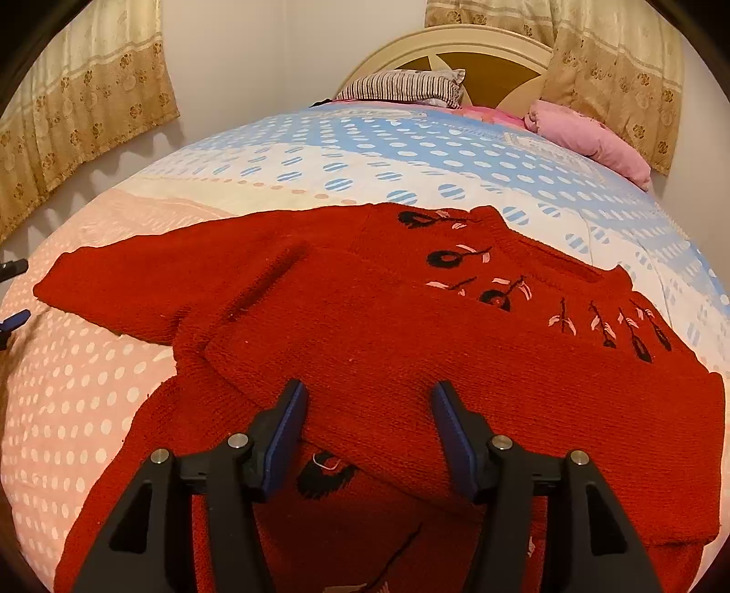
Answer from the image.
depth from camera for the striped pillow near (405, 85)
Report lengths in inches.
In camera coordinates, the striped pillow near (405, 85) has a depth of 40.4 inches.

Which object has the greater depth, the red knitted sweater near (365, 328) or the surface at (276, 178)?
Seen from the camera, of the red knitted sweater near (365, 328) and the surface at (276, 178) the further one is the surface at (276, 178).

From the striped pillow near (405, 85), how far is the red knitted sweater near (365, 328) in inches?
Measured in 3D, the distance from the striped pillow near (405, 85) to the red knitted sweater near (365, 328) is 57.1 inches.

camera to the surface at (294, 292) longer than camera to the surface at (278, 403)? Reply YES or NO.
YES.

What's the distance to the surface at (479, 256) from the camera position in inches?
The camera is separated from the surface at (479, 256) by 7.6 inches.

